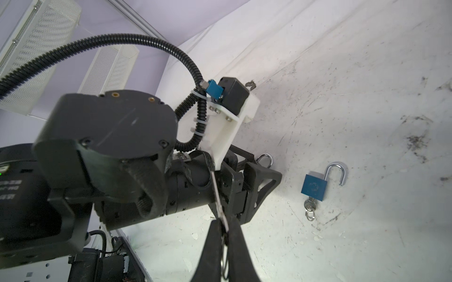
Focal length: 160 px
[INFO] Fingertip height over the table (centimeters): 16.0
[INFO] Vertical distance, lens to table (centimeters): 24.2
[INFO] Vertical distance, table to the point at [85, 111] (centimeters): 23.3
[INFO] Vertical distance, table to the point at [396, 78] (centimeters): 0.0
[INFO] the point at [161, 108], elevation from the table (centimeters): 19.8
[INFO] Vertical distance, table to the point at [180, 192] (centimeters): 14.2
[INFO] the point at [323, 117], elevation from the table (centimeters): 0.0
